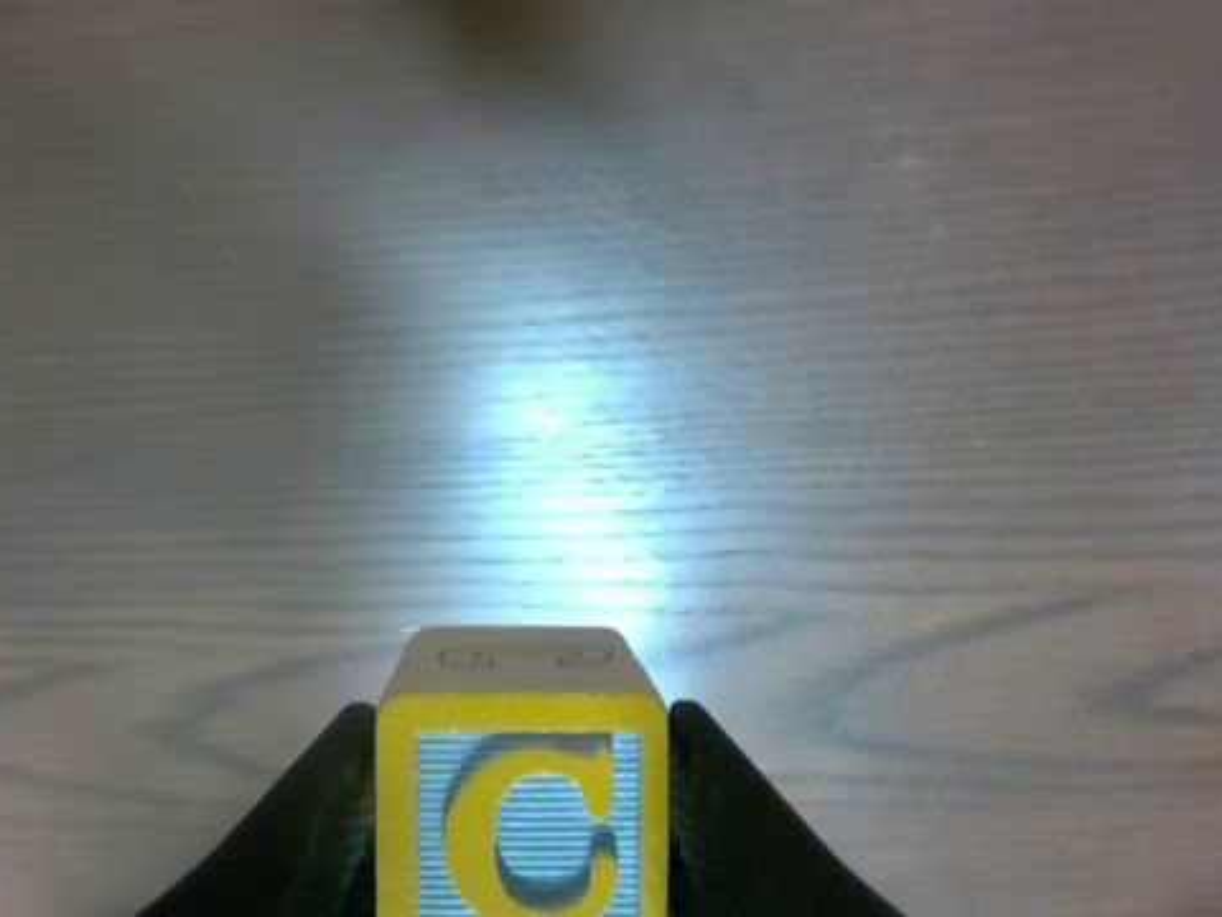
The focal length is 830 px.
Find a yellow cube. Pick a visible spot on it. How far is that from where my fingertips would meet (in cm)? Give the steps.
Where the fingertips would meet: pixel (498, 752), depth ≈ 9.5 cm
Yellow cube: pixel (520, 722), depth ≈ 8.1 cm
Forward = object depth - fingertip depth = 8.1 - 9.5 = -1.4 cm
Right of the fingertips ≈ 0.2 cm
Down from the fingertips ≈ -0.8 cm
Distance = sqrt(forward^2 + right^2 + down^2) = sqrt((-1.4)^2 + 0.2^2 + (-0.8)^2) = 1.6 cm
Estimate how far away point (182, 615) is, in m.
0.24
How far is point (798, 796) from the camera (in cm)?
28.5
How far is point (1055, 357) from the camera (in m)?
0.19
